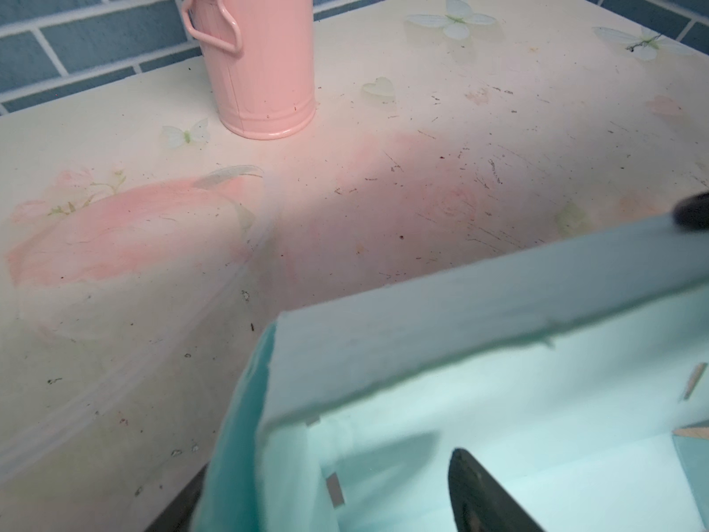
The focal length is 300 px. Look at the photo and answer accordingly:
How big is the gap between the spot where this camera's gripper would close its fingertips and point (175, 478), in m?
0.11

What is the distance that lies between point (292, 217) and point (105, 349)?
0.472 ft

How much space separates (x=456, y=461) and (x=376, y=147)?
0.25 m

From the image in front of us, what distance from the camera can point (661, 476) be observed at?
0.501 feet

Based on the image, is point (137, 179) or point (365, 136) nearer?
point (137, 179)

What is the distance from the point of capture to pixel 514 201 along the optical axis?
0.26m

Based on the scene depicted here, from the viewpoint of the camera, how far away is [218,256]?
0.685ft

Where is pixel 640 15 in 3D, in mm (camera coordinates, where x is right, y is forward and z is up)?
(430, 511, 351)

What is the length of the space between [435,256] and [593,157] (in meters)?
0.20

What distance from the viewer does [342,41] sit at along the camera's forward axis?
381 mm

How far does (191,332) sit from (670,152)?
440 mm

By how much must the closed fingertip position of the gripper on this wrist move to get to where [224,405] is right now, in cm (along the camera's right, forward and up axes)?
(-6.7, 6.8, -1.5)

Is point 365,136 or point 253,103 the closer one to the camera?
point 253,103

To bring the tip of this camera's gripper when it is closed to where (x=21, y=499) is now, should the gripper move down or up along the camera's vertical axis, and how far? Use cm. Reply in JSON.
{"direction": "down", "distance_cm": 4.7}

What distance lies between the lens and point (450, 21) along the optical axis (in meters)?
0.43

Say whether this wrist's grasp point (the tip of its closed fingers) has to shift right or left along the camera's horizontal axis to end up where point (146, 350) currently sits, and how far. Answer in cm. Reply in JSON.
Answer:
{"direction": "left", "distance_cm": 12.0}

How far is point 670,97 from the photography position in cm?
35.9

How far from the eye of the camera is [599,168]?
11.32 inches

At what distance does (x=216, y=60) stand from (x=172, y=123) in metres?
0.09

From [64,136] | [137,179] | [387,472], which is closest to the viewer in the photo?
[387,472]

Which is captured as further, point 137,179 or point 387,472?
point 137,179

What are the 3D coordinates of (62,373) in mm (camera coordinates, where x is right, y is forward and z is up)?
(-170, 160, -58)

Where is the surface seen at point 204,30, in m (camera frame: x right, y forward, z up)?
(-0.107, 0.218, 0.154)

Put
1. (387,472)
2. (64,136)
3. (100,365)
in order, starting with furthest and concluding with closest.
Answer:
(64,136)
(100,365)
(387,472)

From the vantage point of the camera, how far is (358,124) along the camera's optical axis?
0.30 m

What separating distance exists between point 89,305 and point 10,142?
19.7 centimetres

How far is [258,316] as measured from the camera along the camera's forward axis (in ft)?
0.61
